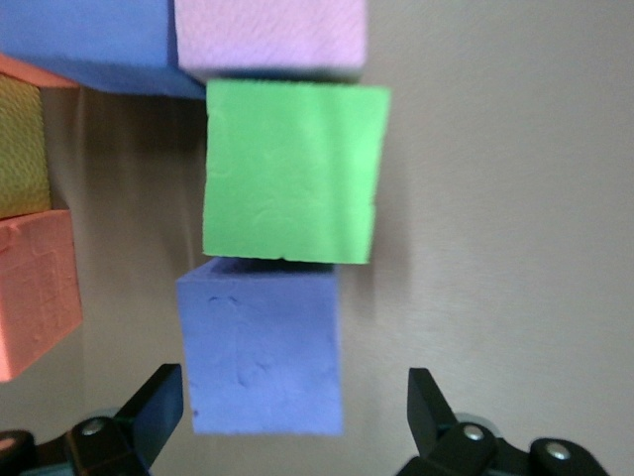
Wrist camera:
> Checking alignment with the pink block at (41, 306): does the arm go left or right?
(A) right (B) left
(B)
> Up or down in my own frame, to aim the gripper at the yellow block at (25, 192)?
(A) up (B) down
(A)
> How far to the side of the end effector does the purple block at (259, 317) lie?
1.0 cm left
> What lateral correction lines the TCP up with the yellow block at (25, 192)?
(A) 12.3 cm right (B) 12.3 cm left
(B)
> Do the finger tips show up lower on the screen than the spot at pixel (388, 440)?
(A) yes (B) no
(B)
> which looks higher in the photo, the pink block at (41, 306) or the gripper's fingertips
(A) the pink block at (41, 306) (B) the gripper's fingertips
(A)
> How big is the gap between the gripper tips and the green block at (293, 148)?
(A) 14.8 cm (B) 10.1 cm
(B)
